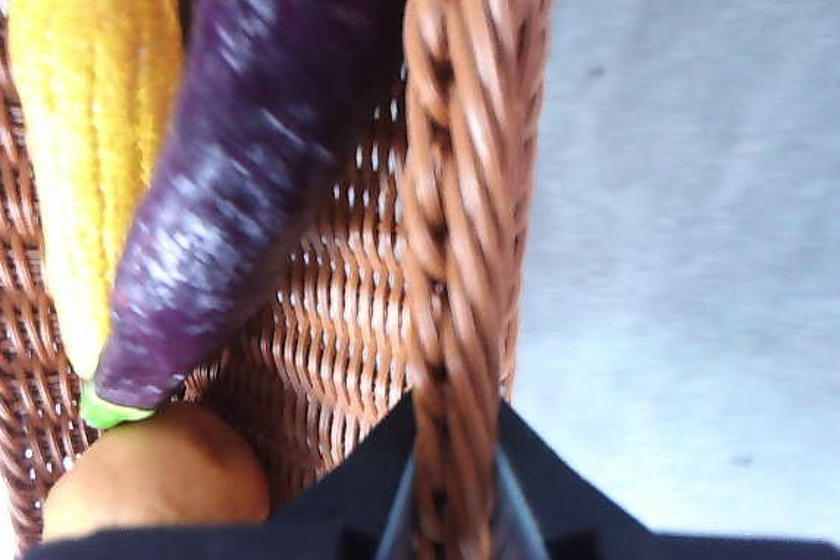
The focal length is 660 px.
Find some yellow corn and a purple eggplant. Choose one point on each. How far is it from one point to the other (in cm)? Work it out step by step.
Yellow corn: at (93, 27), depth ~ 17.5 cm
Purple eggplant: at (295, 37), depth ~ 12.8 cm
Difference across the image ~ 6.8 cm
Depth difference = 17.5 - 12.8 = 4.7 cm
Straight-line distance = sqrt(difference across the image**2 + depth difference**2) = sqrt(6.8**2 + 4.7**2) = 8.3 cm
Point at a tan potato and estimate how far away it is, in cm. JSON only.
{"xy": [169, 468], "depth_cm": 19.9}
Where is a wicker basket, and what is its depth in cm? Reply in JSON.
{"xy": [442, 228], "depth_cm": 10.0}
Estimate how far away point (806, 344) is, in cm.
24.6
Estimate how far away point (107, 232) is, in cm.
18.9
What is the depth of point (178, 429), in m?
0.21
